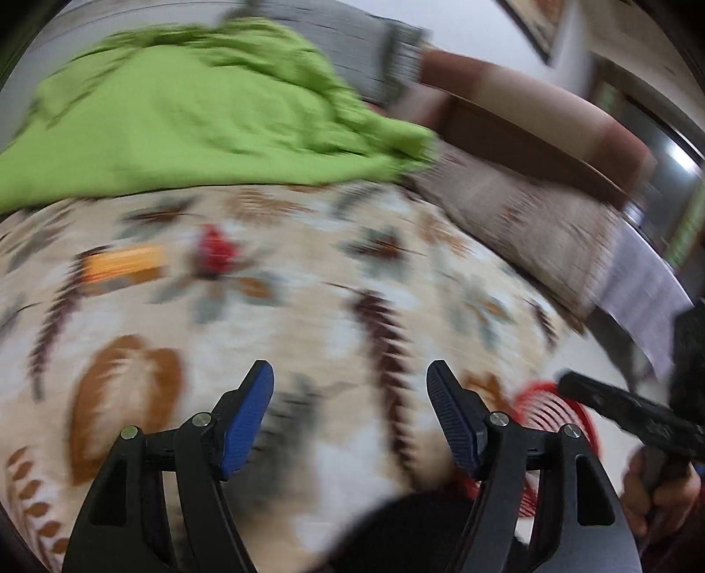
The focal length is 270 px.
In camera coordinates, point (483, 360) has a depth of 30.5 cm.
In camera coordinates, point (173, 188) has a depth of 39.9 cm.
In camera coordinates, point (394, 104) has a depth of 82.5 cm.
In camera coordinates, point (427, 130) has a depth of 59.2 cm.
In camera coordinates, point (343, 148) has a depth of 59.5 cm.
